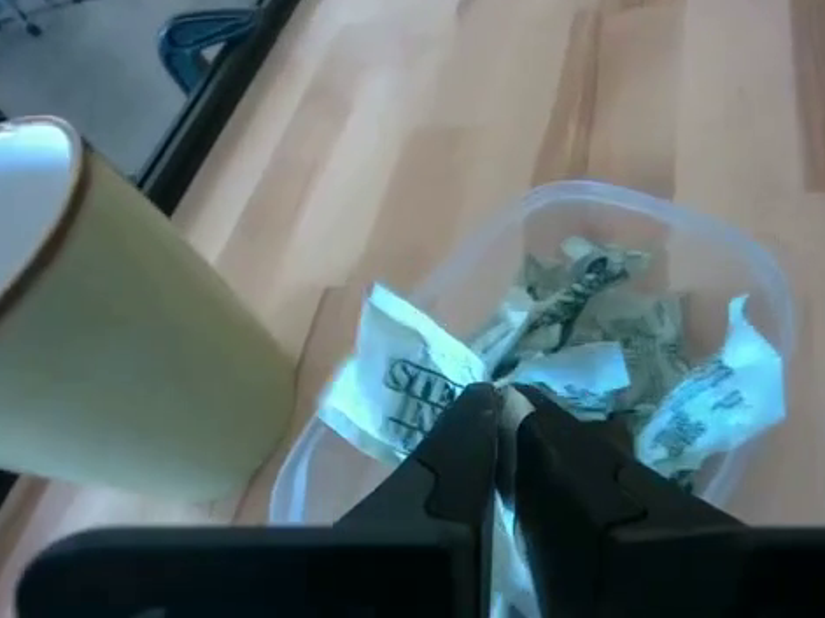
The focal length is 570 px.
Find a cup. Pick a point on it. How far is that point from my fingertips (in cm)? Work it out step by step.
Where the fingertips would meet: at (502, 409), depth: about 11.0 cm
Cup: at (88, 368), depth: about 14.5 cm
Ahead = object depth - fingertip depth = 14.5 - 11.0 = 3.5 cm
Right of the fingertips: about -10.3 cm
Down from the fingertips: about -0.4 cm
Total distance = sqrt(ahead^2 + right^2 + down^2) = sqrt(3.5^2 + (-10.3)^2 + (-0.4)^2) = 10.9 cm
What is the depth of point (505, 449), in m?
0.09
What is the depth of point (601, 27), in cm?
28.9
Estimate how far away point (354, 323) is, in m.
0.24
